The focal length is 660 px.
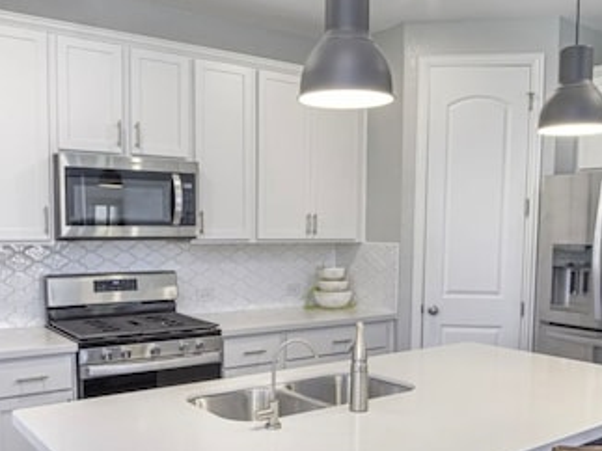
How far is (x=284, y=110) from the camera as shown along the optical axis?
4.09m

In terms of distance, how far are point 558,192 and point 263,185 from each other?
5.59 feet

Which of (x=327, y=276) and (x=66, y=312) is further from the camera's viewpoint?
(x=327, y=276)

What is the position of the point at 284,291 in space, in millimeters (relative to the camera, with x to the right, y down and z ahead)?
(-116, 458, 4480)

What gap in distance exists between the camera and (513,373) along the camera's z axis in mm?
2387

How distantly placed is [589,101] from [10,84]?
8.32 feet

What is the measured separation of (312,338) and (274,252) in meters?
0.79

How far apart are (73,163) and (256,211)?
1138 mm

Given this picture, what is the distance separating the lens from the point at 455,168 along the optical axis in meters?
4.12

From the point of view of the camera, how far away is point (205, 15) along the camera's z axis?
415cm

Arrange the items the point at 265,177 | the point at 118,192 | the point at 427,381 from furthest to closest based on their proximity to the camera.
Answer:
the point at 265,177 > the point at 118,192 > the point at 427,381

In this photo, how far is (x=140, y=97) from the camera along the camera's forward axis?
11.6 feet

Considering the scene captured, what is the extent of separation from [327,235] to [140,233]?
4.30ft

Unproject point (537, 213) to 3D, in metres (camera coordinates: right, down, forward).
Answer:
(1.41, -0.07, 3.96)

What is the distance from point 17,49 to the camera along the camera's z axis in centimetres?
319

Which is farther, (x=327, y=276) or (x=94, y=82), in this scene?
(x=327, y=276)

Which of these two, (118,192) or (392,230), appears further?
(392,230)

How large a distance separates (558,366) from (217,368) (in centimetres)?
172

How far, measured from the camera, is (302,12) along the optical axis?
4088mm

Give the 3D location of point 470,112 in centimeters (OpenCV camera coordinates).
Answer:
(103, -68, 409)

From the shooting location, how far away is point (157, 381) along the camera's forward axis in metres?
3.21

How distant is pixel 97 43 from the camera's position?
3410mm

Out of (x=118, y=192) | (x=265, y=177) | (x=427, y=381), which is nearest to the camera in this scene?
(x=427, y=381)
